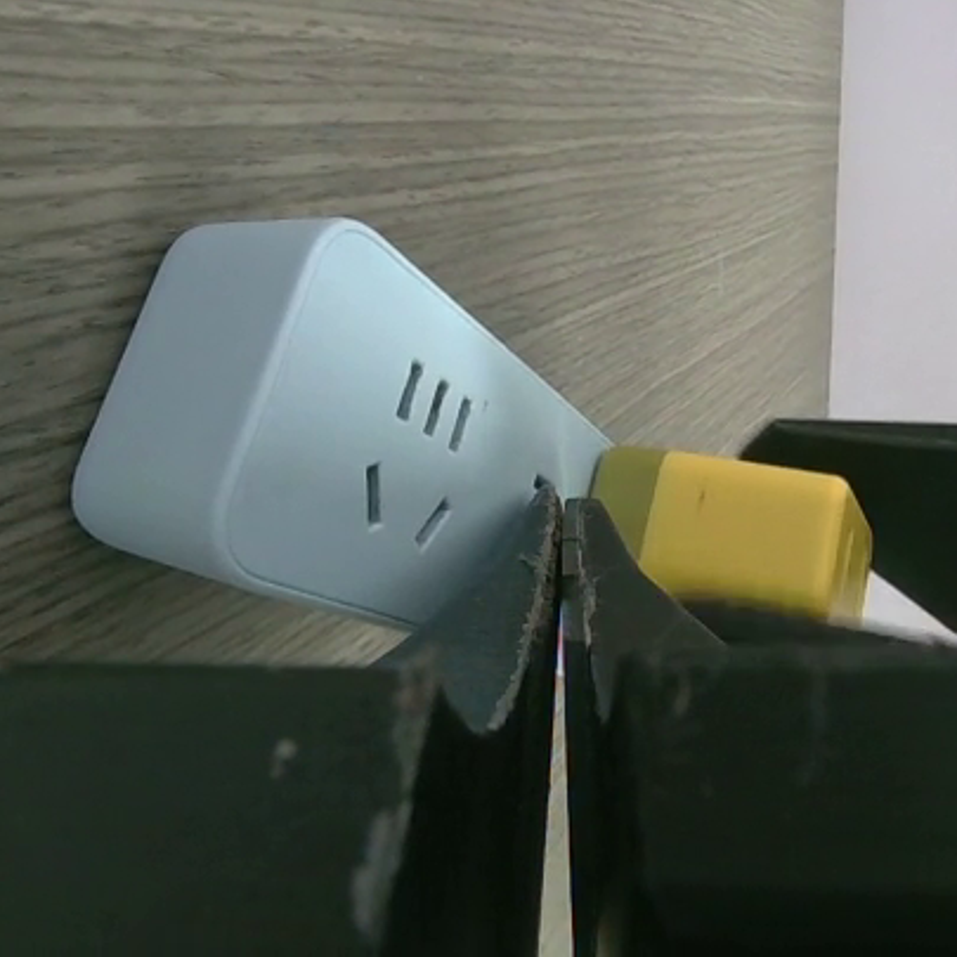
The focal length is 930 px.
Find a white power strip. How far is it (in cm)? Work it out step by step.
Position in the image: (315, 435)
Opposite edges: (283, 596), (419, 271)
Span in pixels = sqrt((419 - 283)^2 + (596 - 271)^2) = 352 px
Actual span ≈ 4.3 cm
Depth = focal length * actual span / span in pixels = 930 * 4.3 / 352 = 11.4 cm
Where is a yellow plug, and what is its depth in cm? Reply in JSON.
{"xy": [731, 530], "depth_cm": 15.7}
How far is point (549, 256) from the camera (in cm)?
20.4
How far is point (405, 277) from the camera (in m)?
0.117
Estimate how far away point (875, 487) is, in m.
0.178
